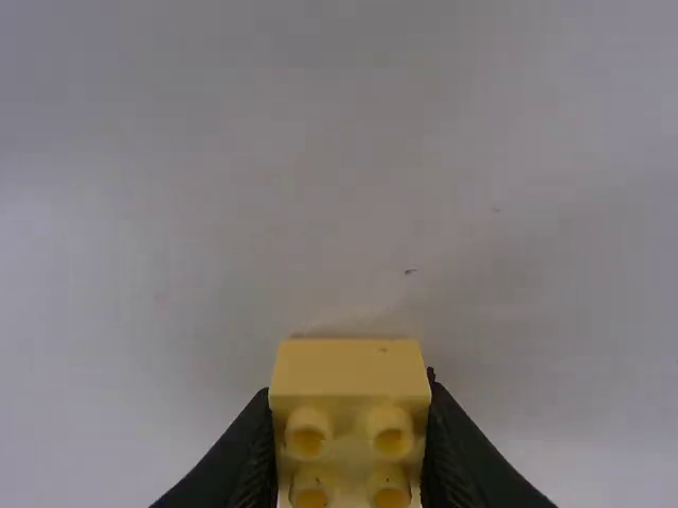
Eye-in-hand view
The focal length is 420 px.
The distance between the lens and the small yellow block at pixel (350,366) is 8.9 cm.
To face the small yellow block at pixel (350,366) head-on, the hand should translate 0.0 cm left and 1.3 cm up.
